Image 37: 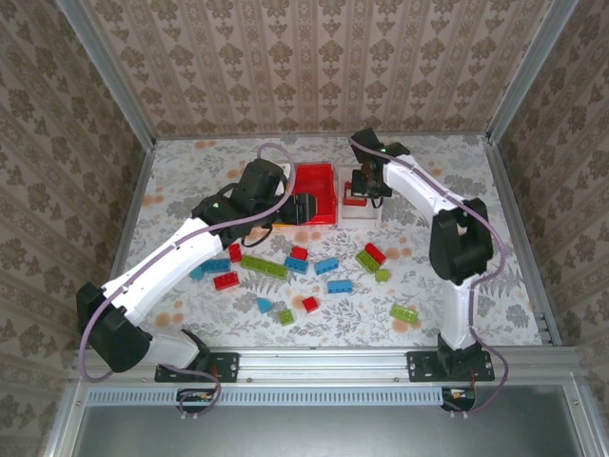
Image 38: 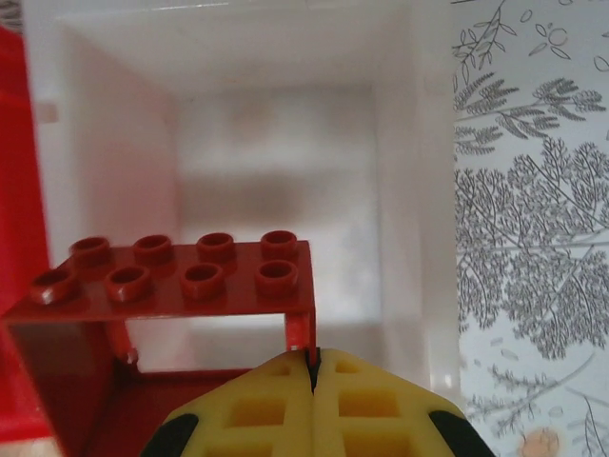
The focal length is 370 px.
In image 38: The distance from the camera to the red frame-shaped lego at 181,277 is 7.6 centimetres.
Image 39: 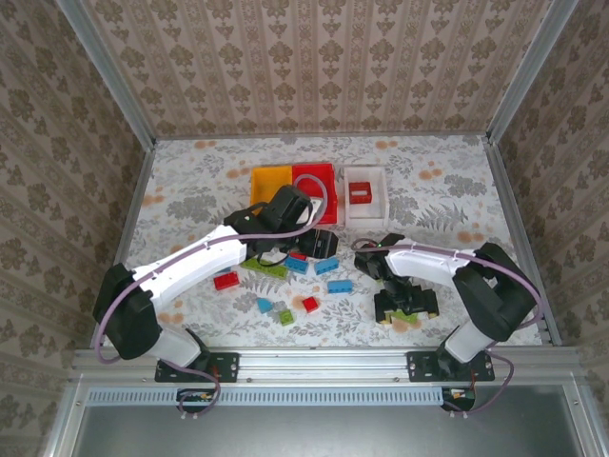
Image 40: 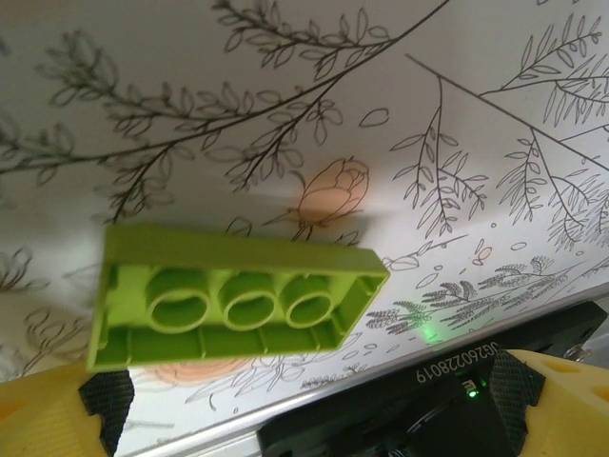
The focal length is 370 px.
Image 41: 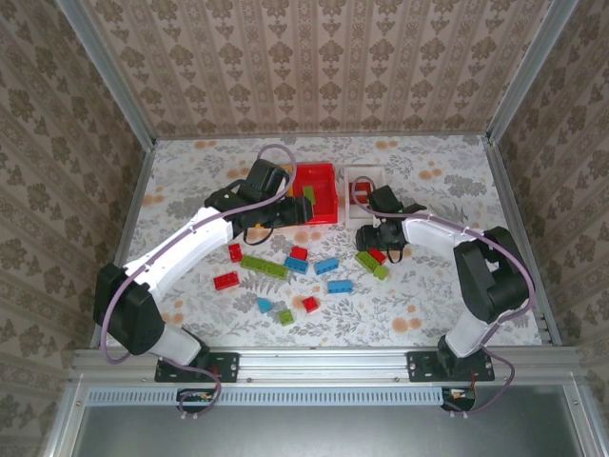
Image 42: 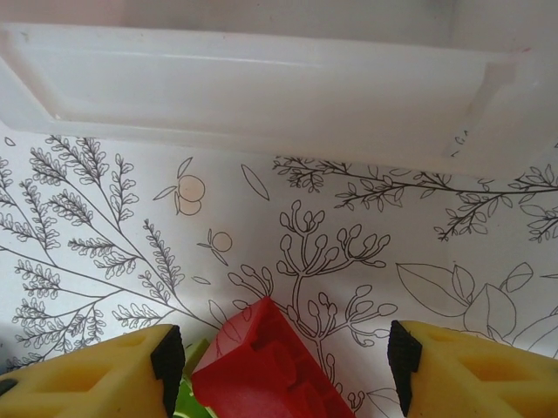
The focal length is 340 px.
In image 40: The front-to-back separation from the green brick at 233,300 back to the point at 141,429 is 4.1 centimetres.
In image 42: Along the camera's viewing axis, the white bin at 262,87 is 6.6 centimetres out.
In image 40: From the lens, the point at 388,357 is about 15.8 centimetres away.
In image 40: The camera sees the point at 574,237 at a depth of 15.0 centimetres.
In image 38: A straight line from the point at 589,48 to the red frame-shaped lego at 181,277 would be 20.7 centimetres long.
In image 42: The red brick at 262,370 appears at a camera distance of 8.5 centimetres.
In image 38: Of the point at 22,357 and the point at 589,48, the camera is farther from the point at 589,48.
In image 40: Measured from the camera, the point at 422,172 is 9.5 centimetres away.
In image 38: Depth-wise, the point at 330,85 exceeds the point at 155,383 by 6.3 centimetres.
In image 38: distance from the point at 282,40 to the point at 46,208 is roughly 9.3 centimetres
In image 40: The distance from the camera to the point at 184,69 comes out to 6.0 centimetres.
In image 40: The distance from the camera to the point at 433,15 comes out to 6.9 centimetres.
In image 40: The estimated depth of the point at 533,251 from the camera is 14.4 centimetres.
